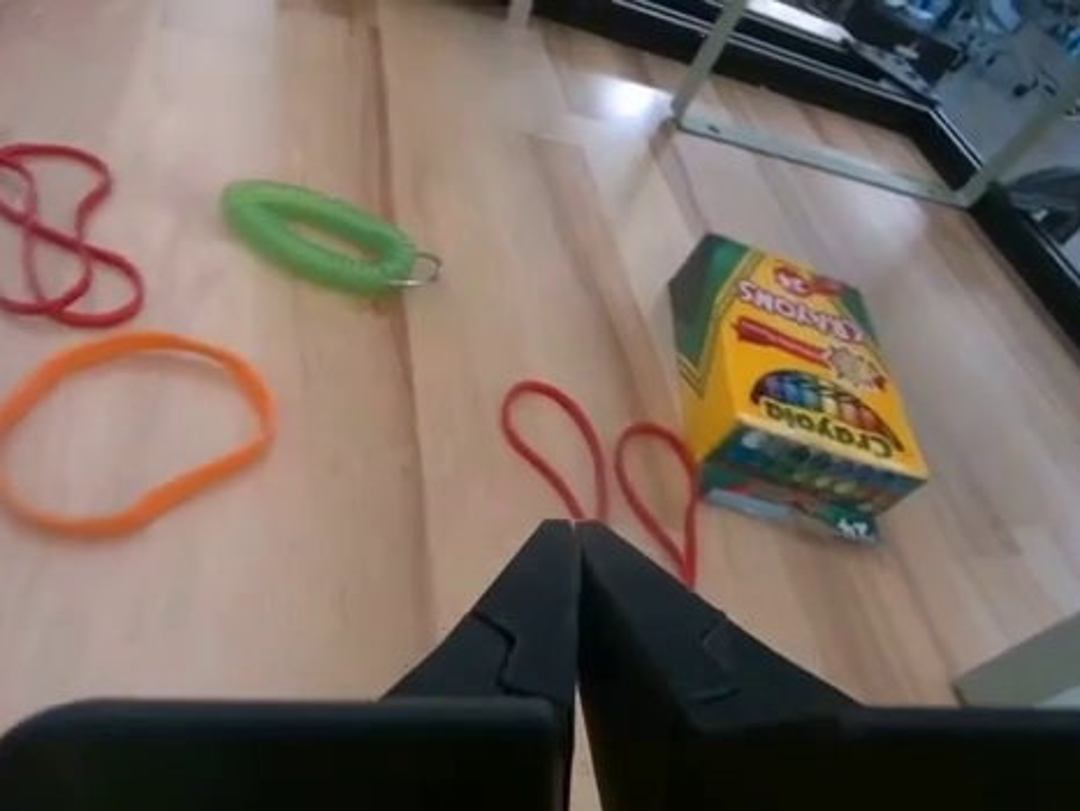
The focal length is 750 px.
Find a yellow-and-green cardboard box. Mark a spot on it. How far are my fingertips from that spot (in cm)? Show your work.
Where the fingertips would meet: pixel (585, 550), depth ≈ 10.9 cm
Yellow-and-green cardboard box: pixel (793, 383), depth ≈ 24.7 cm
Forward = object depth - fingertip depth = 24.7 - 10.9 = 13.8 cm
Right of the fingertips ≈ 8.2 cm
Down from the fingertips ≈ -3.1 cm
Straight-line distance = √(forward² + right² + down²) = √(13.8² + 8.2² + (-3.1)²) = 16.3 cm
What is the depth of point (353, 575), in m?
0.179
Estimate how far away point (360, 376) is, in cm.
21.8
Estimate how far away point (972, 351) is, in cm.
36.7
